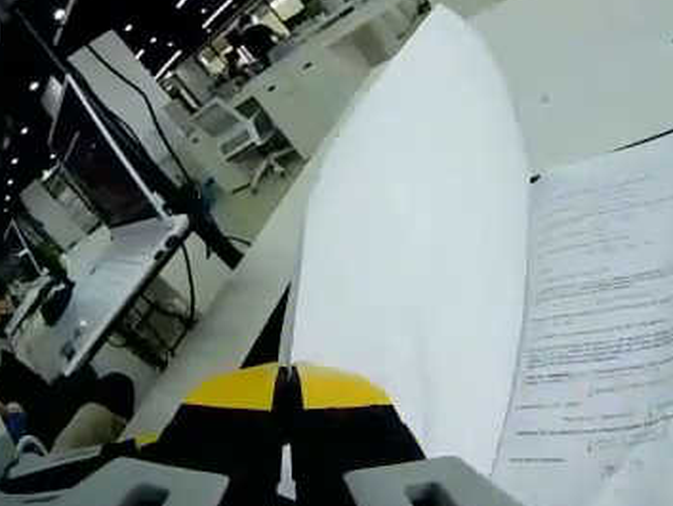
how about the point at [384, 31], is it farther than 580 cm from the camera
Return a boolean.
False
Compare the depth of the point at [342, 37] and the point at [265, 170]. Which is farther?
The point at [265, 170] lies farther out.
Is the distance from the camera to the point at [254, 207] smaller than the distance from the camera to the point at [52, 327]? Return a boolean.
False
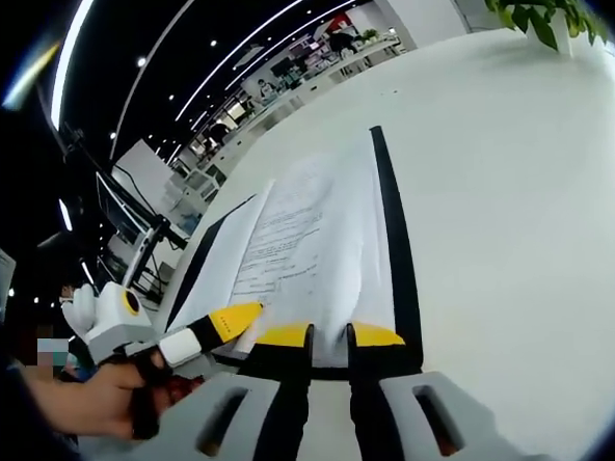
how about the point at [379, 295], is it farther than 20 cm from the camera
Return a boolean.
False
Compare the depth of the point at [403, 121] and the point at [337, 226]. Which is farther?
The point at [403, 121] lies farther out.
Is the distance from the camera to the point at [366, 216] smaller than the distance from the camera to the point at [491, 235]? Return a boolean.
False
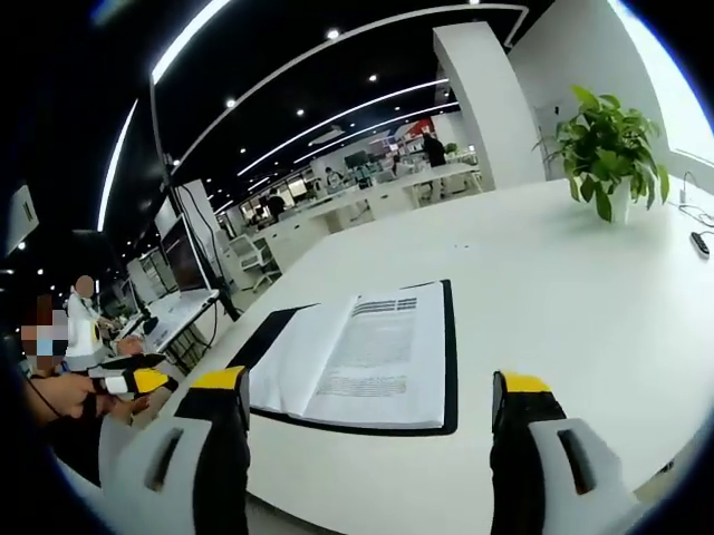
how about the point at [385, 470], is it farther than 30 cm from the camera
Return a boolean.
False
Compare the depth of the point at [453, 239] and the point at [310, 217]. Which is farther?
The point at [310, 217] lies farther out.
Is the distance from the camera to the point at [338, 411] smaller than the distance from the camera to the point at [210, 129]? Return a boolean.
True
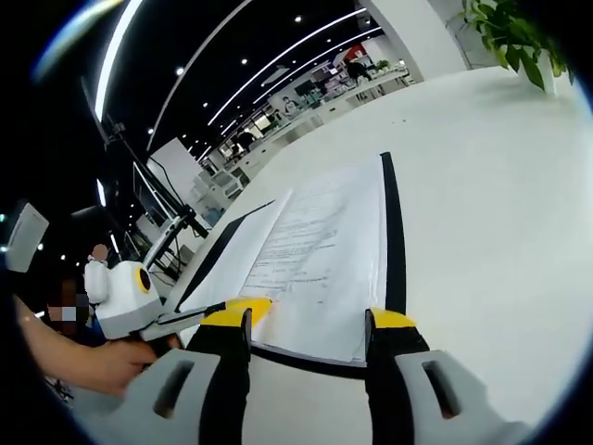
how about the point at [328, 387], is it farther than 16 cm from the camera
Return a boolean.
False
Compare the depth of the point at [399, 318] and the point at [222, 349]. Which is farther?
The point at [399, 318] lies farther out.
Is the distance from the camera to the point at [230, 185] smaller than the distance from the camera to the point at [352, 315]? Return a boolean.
False
